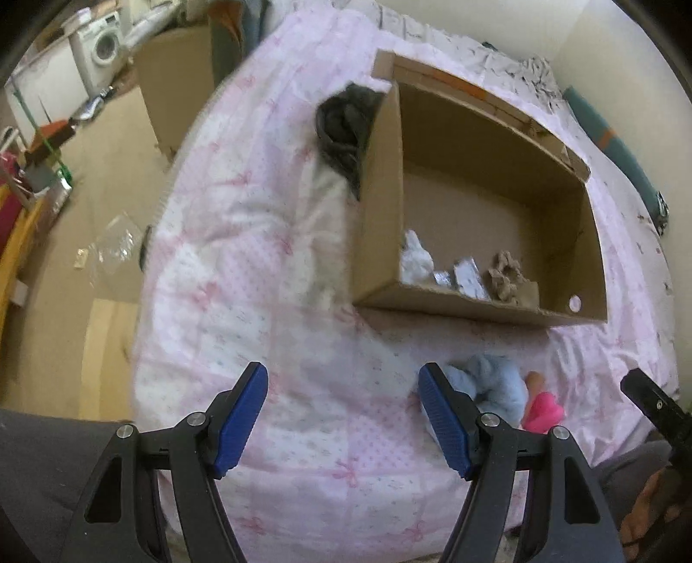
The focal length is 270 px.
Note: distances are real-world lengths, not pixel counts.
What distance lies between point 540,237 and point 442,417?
0.358 meters

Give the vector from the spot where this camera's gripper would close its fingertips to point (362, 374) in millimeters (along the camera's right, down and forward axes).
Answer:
(16, 28, 73)

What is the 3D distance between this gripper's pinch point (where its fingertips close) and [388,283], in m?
0.051

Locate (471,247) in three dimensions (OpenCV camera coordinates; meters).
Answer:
(0.144, -0.052, 0.271)

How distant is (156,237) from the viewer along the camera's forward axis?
0.241 metres

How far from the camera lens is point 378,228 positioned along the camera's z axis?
17.9 centimetres

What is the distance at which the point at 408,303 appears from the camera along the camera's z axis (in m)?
0.193

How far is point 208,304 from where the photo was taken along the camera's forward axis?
200 mm

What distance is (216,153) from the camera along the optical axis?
0.263 metres

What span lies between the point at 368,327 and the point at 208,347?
132 millimetres

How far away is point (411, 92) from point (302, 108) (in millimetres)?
193

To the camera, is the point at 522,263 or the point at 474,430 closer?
the point at 474,430

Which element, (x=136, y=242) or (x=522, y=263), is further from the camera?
(x=136, y=242)

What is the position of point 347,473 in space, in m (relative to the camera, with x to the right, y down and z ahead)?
(0.003, 0.133, 0.167)

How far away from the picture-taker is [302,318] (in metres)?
0.206

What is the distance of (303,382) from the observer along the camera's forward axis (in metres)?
0.194

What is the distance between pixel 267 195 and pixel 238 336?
14.0 centimetres

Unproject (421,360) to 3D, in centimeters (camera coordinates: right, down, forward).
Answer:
(6.7, 5.6, 21.8)

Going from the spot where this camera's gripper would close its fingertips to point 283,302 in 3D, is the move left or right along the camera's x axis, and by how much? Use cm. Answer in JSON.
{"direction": "left", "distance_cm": 4.7}

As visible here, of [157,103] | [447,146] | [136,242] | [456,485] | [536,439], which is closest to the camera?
[536,439]

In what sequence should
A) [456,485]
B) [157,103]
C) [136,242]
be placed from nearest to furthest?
[456,485], [157,103], [136,242]

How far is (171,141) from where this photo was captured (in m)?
0.691

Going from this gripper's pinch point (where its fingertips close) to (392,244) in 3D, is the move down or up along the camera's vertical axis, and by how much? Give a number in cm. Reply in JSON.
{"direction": "up", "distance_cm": 6.4}

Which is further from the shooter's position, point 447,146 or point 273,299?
point 447,146

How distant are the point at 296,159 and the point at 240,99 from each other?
147mm

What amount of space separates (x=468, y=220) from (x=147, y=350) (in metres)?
0.354

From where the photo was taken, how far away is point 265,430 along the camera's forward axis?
175mm
